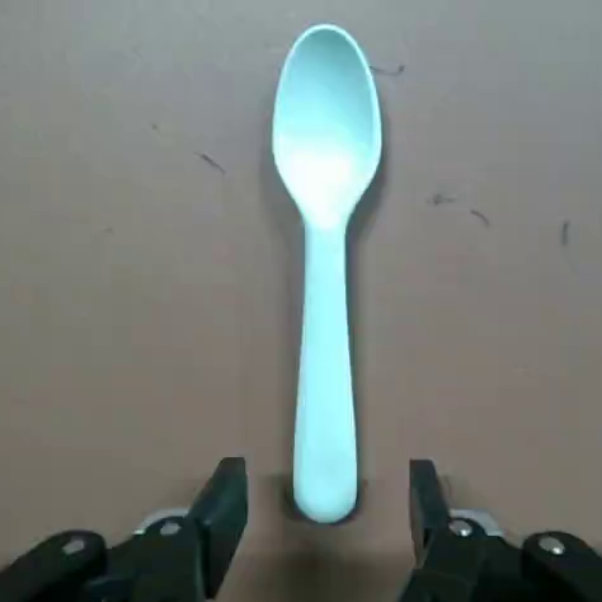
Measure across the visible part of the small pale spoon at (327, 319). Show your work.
Real size ≈ 15.5 cm
Opposite edges: (327, 24), (327, 522)
Size in the image = 522 − 24 = 498 px
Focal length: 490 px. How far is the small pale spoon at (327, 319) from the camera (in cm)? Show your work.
Distance = focal length × real size / size in the image = 490 × 15.5 / 498 = 15.3 cm
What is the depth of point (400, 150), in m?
0.15
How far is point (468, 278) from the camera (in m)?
0.16
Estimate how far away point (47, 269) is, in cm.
16.4
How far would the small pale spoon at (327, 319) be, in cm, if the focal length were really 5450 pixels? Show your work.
Distance = focal length × real size / size in the image = 5450 × 15.5 / 498 = 169.6 cm
